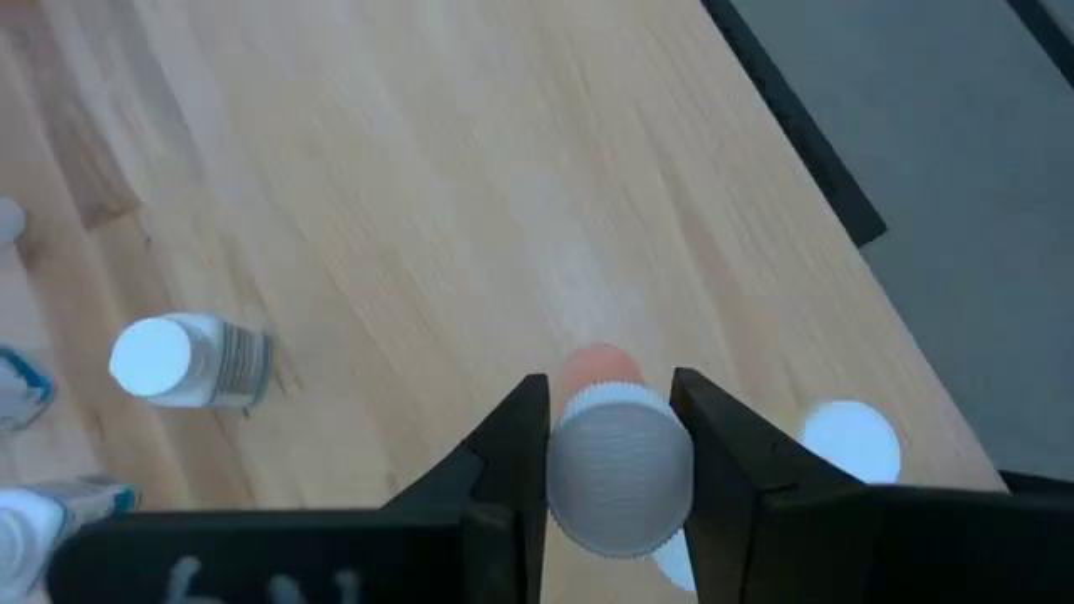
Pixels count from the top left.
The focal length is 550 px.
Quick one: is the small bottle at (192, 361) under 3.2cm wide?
No.
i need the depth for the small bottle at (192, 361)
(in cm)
26.5cm.
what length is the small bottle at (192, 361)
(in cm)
8.3cm.
